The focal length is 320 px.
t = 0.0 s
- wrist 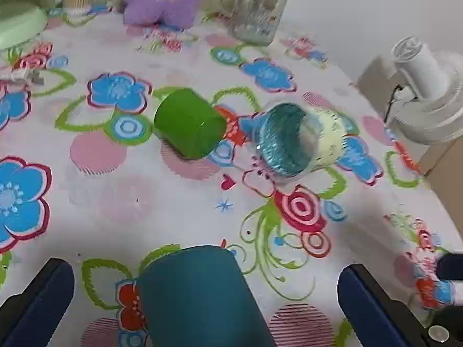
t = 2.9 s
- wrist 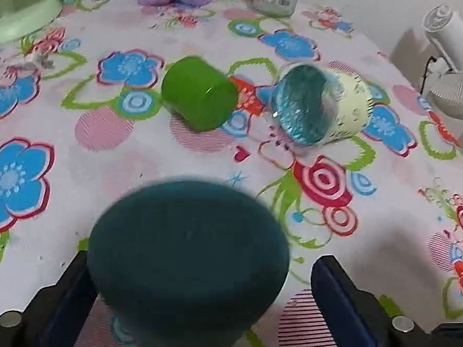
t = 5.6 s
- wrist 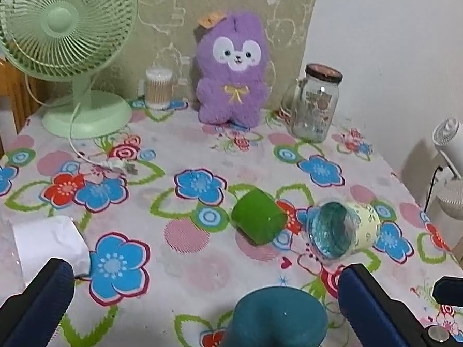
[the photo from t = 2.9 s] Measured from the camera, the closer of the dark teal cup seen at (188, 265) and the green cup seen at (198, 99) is the dark teal cup.
